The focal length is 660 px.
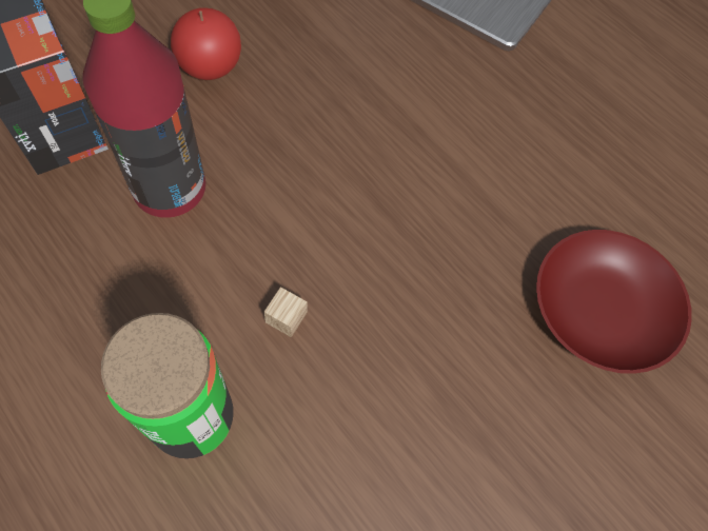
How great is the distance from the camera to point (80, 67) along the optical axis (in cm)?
67.5

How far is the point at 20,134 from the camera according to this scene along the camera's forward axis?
565mm

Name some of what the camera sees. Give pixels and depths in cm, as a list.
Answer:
- bowl [614, 301]: 60.4 cm
- block [286, 312]: 55.2 cm
- jar [168, 385]: 39.2 cm
- box [30, 81]: 52.3 cm

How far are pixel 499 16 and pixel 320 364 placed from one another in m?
0.43

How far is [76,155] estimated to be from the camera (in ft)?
2.04

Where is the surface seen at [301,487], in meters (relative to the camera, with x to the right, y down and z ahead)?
(-0.041, 0.174, 0.520)

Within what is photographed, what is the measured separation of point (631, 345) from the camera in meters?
0.59

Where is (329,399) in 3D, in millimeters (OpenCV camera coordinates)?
(-21, 111, 551)

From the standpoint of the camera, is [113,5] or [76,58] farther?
[76,58]

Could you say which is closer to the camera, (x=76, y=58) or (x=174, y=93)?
(x=174, y=93)

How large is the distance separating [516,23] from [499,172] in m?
0.19

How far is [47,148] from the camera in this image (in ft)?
1.95

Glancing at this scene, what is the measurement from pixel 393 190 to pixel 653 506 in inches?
13.62

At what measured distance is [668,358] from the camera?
0.56m

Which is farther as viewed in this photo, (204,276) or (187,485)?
(204,276)

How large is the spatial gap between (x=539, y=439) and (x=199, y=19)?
0.49 metres

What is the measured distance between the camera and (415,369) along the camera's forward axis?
22.34 inches

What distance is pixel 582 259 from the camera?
0.61 meters
